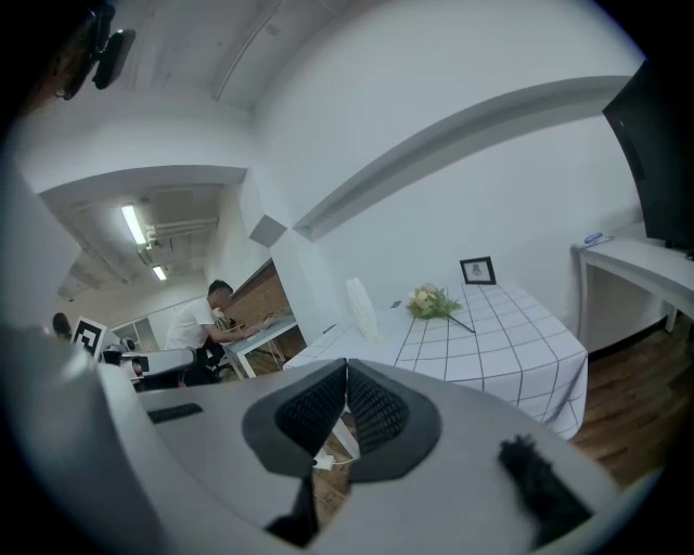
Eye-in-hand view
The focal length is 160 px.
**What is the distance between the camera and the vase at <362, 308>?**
Roughly 53.0 centimetres from the viewpoint.

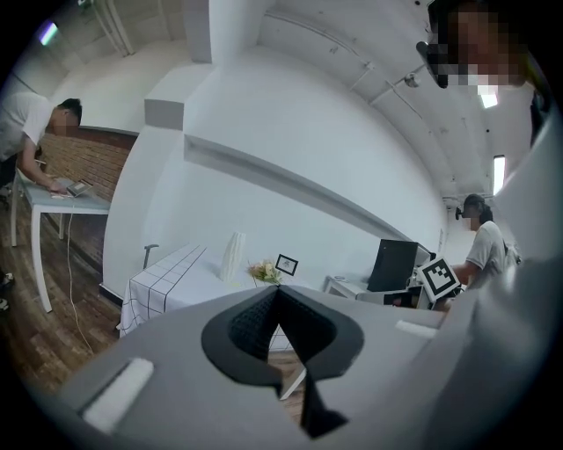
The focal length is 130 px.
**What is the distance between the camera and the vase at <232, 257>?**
Roughly 50.0 centimetres from the viewpoint.

